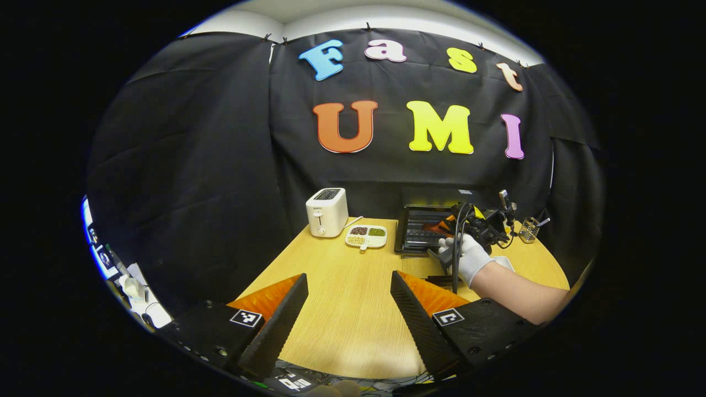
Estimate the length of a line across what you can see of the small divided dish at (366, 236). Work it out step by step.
Physical size ≈ 14.7 cm
Edges: (346, 237), (386, 238)
Size in pixels = √((386 - 346)² + (238 - 237)²) = 40 px
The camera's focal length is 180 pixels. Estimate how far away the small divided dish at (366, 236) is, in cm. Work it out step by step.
Depth = focal length · physical size / size in pixels = 180 · 14.7 / 40 = 66.2 cm
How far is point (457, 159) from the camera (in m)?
0.689
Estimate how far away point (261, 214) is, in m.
0.757
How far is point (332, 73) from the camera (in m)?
0.643
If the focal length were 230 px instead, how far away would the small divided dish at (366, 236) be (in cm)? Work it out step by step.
Depth = focal length · physical size / size in pixels = 230 · 14.7 / 40 = 84.5 cm
